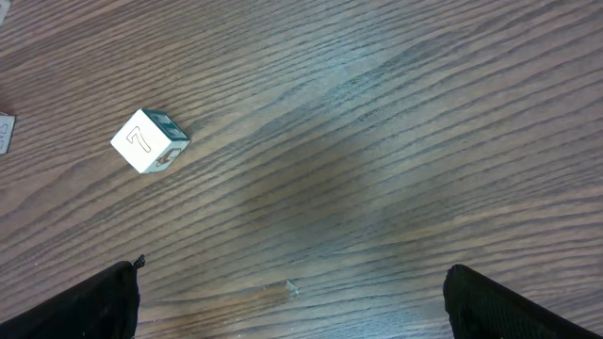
Along the viewing direction, how far away is point [164, 251]? Use inches. Number only.
Answer: 9.0
what depth is point [355, 133] at
Use inches. Number only.
Answer: 8.1
Give the depth of point [29, 196] relative to the camera. Use inches. Number only.
Answer: 9.2
How long would a straight line from point [225, 77] to point [355, 133] be? Use inches. Number only.
Answer: 3.8
depth from camera for point [390, 224]
Use inches. Number only.
Answer: 8.3
From where this photo was taken, how far away is point [129, 166]? Use inches. Number only.
Answer: 8.8
Guess how far point [182, 259] is from the lens. Use inches. Number only.
Answer: 8.9
